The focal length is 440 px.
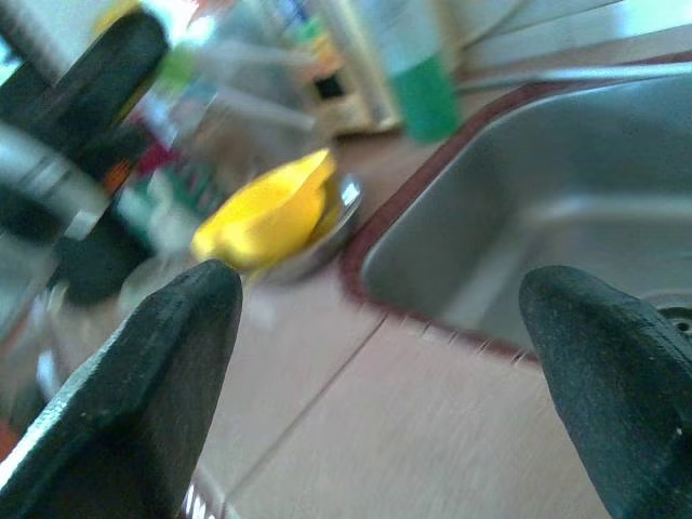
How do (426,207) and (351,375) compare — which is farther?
(426,207)

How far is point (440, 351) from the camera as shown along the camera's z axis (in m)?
0.242

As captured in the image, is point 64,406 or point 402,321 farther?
point 402,321

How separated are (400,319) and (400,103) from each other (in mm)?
278

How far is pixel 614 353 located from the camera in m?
0.068

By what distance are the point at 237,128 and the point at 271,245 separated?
0.723ft

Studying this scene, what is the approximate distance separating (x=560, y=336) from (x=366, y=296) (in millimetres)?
232

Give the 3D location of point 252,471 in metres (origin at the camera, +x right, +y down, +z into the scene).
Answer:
(-0.050, 0.119, 0.236)

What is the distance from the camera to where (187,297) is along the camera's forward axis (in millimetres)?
76

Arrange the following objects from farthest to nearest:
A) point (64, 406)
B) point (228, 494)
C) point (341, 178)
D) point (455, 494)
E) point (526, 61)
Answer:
point (526, 61), point (341, 178), point (228, 494), point (455, 494), point (64, 406)

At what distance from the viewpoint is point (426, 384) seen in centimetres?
22.9

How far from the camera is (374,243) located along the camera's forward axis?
37.8 centimetres

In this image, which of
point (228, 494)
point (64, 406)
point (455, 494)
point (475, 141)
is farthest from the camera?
point (475, 141)

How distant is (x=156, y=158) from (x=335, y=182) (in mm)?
238

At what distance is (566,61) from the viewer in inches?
18.81

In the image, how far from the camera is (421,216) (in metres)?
0.413

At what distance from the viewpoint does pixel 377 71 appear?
46.8 centimetres

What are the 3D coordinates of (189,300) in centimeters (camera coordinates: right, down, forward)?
(-2.7, 0.8, 7.5)

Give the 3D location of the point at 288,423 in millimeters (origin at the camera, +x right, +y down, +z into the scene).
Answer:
(-33, 98, 252)

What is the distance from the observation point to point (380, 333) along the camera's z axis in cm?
27.6

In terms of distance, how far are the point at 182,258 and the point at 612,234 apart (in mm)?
490

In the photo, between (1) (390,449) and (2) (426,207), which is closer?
(1) (390,449)
